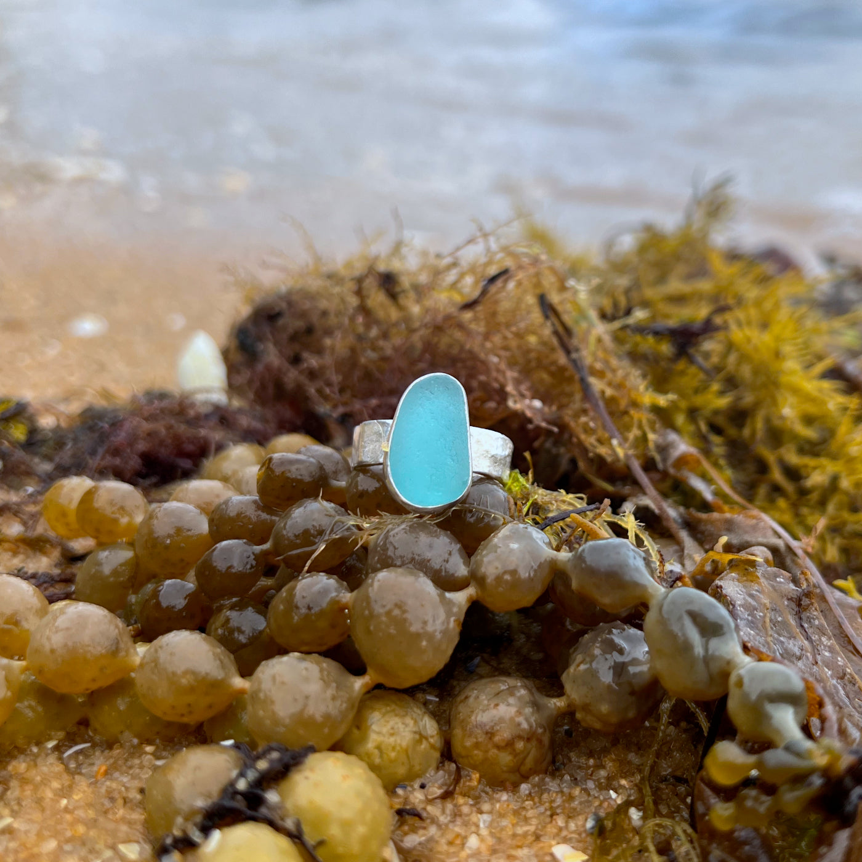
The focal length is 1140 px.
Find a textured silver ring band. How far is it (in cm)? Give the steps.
Pixel: (480, 448)
Edges: (354, 439), (511, 455)
Apparent size = √((511 - 354)² + (455 - 439)²) = 158 px
True size ≈ 2.0 cm
Depth = focal length × true size / apparent size = 1140 × 2.0 / 158 = 14.4 cm
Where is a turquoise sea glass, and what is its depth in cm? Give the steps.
Pixel: (430, 444)
Edges: (425, 508), (437, 373)
Apparent size = √((437 - 425)² + (508 - 373)²) = 136 px
True size ≈ 1.7 cm
Depth = focal length × true size / apparent size = 1140 × 1.7 / 136 = 14.2 cm
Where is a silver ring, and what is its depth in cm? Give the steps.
Pixel: (475, 444)
Edges: (354, 437), (511, 456)
Apparent size = √((511 - 354)² + (456 - 437)²) = 158 px
True size ≈ 2.0 cm
Depth = focal length × true size / apparent size = 1140 × 2.0 / 158 = 14.4 cm
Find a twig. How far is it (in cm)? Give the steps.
Pixel: (609, 422)
Edges: (539, 298), (686, 554)
Apparent size = √((686 - 539)² + (554 - 298)²) = 295 px
True size ≈ 4.7 cm
Depth = focal length × true size / apparent size = 1140 × 4.7 / 295 = 18.2 cm
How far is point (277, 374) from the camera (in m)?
0.22
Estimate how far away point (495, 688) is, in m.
0.14
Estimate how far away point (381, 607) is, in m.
0.13
